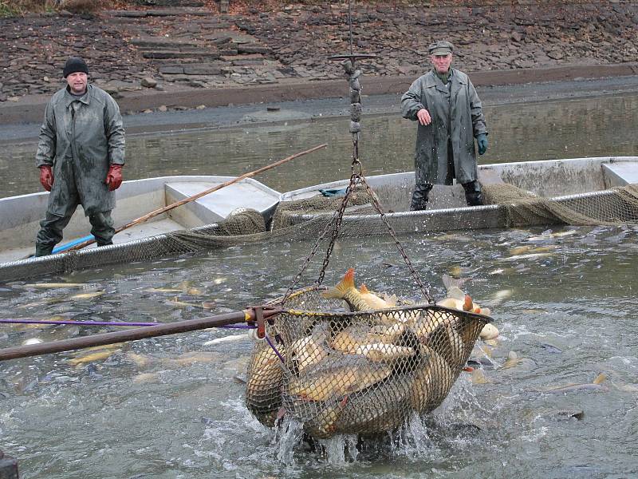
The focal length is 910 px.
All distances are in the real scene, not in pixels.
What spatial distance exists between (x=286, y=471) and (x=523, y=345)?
2334mm

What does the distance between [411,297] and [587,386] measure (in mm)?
2321

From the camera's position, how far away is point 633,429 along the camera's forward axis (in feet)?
17.6

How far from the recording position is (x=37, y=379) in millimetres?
6418

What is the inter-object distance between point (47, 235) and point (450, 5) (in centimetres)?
2406

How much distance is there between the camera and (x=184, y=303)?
26.0ft

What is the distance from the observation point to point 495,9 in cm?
3094

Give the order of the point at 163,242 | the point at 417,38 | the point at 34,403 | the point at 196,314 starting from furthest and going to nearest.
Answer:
the point at 417,38, the point at 163,242, the point at 196,314, the point at 34,403

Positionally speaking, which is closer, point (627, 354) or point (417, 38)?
point (627, 354)

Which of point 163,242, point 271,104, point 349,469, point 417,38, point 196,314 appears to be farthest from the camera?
point 417,38

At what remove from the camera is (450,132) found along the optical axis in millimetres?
10000

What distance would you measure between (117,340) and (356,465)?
1.58 m

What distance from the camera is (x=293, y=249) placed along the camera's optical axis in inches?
381

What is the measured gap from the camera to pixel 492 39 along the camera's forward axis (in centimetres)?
2939

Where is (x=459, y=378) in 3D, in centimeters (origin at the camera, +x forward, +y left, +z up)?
(571, -88, -87)

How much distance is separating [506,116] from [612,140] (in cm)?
448

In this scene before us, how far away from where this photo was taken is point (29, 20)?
24781 millimetres

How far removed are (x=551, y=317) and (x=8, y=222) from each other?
20.0 ft

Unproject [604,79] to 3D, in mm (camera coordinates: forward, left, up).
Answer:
(27859, -8721, 4891)

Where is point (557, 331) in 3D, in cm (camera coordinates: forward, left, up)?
(685, -180, -69)

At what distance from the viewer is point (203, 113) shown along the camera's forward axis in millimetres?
21859

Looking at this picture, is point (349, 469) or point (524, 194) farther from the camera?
point (524, 194)
